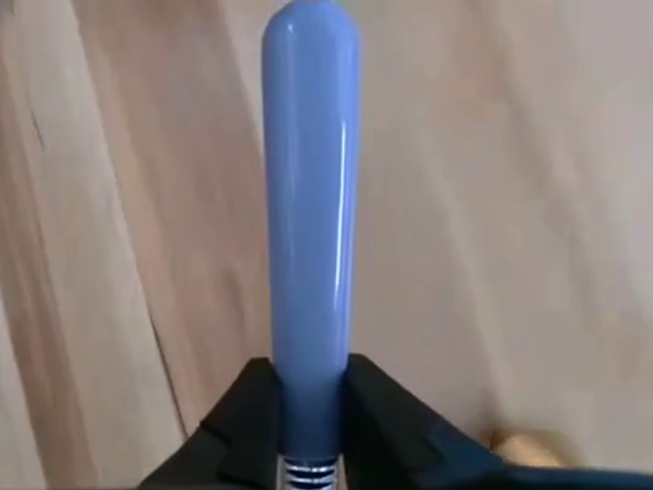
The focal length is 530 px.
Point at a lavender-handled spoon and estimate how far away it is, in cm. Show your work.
Pixel: (307, 193)
Edges: (270, 291), (351, 291)
Size in pixels = 351 − 270 = 81 px
True size ≈ 1.4 cm
Distance = focal length × true size ÷ size in pixels = 530 × 1.4 ÷ 81 = 9.2 cm
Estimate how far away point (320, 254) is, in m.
0.09
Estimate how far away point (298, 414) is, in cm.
9.3
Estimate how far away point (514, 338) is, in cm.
14.2
